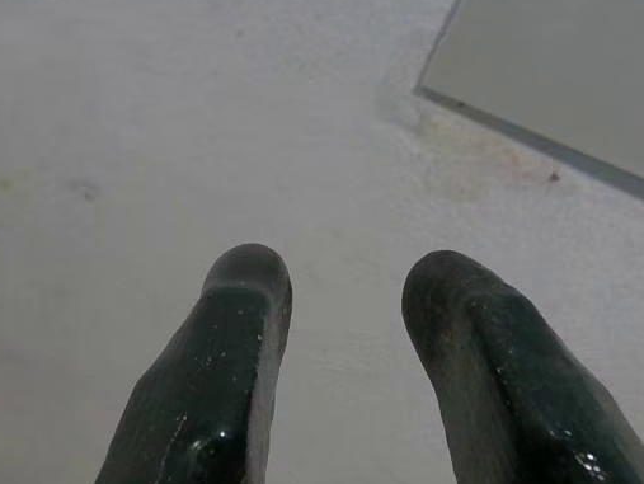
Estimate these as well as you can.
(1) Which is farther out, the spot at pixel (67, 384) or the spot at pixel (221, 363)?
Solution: the spot at pixel (67, 384)
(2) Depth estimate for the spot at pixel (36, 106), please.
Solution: around 349mm
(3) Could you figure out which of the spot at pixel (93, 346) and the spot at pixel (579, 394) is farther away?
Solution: the spot at pixel (93, 346)
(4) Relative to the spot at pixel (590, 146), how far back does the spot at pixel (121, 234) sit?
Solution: around 94mm
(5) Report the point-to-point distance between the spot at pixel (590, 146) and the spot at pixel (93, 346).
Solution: around 389mm
